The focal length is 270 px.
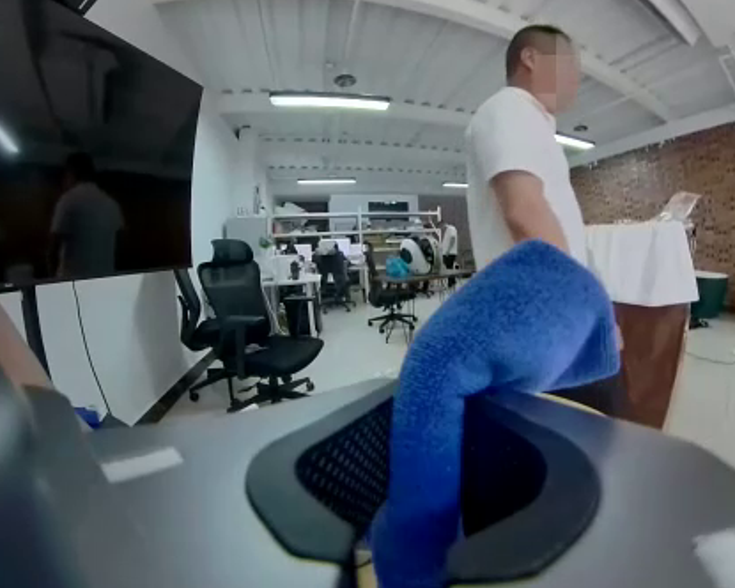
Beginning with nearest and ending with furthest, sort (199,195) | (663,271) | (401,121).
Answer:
(663,271) < (199,195) < (401,121)

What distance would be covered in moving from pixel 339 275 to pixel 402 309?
4.234 feet

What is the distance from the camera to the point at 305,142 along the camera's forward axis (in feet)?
12.666

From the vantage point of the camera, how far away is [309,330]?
10.067ft

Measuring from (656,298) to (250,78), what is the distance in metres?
3.573

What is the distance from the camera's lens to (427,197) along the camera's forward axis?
14.733ft

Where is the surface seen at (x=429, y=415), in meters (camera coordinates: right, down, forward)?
(0.019, 0.040, 0.085)

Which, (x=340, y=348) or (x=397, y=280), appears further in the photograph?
(x=340, y=348)

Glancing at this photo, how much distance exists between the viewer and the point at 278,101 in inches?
83.73

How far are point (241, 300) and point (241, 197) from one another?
237.1 cm

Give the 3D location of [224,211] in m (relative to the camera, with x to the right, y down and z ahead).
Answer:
(-1.782, -0.940, 3.113)

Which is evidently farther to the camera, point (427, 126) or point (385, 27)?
point (427, 126)

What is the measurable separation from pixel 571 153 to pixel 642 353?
4.866 m

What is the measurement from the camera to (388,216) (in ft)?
14.442

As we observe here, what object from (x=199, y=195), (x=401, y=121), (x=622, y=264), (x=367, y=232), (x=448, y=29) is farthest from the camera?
(x=367, y=232)

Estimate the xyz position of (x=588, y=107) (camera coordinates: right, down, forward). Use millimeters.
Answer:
(2727, -2349, 2127)

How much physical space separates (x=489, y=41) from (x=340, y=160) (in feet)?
9.884

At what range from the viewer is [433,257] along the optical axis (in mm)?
2612

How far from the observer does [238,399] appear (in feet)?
6.324

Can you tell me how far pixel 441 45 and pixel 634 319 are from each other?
259.3cm

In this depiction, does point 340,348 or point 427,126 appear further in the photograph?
point 427,126

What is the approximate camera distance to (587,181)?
10.682 feet

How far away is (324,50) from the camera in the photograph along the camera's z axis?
190.5 centimetres
